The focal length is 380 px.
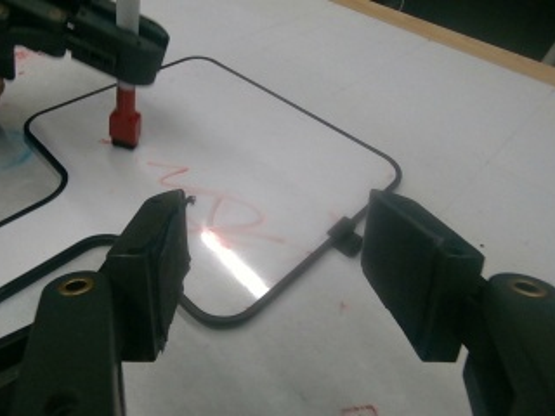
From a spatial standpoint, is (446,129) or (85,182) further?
(446,129)

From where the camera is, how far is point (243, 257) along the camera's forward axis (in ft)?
0.606

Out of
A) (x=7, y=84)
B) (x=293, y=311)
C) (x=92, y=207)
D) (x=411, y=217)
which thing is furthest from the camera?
(x=7, y=84)

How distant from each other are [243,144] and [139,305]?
0.602ft

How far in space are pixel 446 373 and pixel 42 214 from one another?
0.205 metres

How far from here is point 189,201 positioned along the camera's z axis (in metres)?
0.204

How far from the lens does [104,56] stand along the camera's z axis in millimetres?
170

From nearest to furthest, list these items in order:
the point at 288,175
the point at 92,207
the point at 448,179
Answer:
the point at 92,207 < the point at 288,175 < the point at 448,179

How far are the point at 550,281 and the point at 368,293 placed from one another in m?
0.097

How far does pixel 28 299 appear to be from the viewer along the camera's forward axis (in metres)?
0.158

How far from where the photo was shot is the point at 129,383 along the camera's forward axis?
5.59 inches

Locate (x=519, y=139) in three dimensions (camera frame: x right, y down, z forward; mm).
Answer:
(176, -50, 290)

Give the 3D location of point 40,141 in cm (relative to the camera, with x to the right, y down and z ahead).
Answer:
(-15.0, -4.2, 22.6)

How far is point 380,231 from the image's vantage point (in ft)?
0.317

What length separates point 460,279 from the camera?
0.250 ft

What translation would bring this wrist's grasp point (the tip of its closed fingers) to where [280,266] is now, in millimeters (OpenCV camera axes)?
(2, 22, 71)

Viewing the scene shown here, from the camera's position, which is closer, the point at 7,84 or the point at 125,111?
the point at 125,111

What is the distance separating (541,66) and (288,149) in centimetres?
34.8

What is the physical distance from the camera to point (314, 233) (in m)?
0.201

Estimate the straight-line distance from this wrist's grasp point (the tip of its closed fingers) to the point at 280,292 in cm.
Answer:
7.2

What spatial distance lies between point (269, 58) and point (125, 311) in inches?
12.15

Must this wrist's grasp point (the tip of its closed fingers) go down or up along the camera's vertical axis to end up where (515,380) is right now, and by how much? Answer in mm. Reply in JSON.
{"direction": "down", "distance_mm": 19}

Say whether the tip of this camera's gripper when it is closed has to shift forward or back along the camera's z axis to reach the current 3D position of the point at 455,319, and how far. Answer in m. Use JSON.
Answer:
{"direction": "back", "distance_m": 0.033}

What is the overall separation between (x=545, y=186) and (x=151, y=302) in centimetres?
27.0

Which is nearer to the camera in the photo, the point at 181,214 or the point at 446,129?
the point at 181,214

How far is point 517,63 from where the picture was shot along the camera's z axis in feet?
1.392

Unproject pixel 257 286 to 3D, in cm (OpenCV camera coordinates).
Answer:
(-1.0, 3.6, 17.5)
